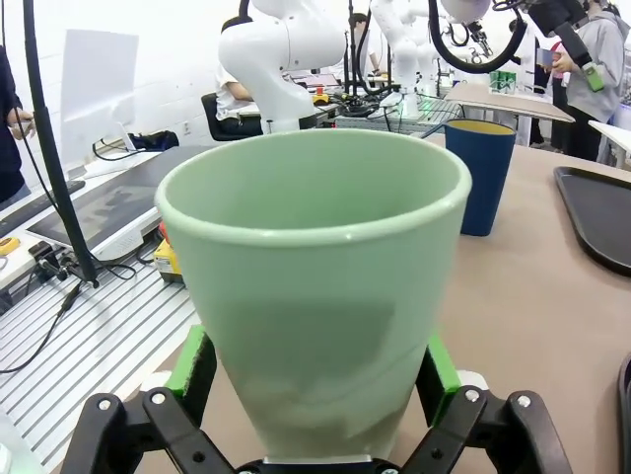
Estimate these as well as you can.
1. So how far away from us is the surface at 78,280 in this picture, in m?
Roughly 0.572 metres from the viewpoint.
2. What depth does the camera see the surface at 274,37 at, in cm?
About 58.0 centimetres.
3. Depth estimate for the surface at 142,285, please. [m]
0.558 metres, roughly.
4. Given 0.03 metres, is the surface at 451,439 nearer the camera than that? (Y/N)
N
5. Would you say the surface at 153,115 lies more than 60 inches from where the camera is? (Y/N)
Y
